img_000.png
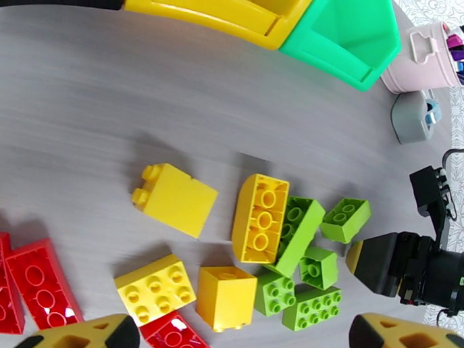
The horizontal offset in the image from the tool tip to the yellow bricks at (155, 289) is 5 cm to the left.
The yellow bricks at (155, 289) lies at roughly 17 cm from the camera.
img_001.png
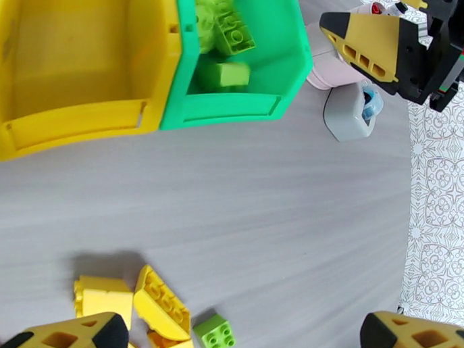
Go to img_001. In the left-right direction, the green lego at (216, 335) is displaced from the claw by 2 cm to the left.
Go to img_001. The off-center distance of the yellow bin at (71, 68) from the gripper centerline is 13 cm to the left.
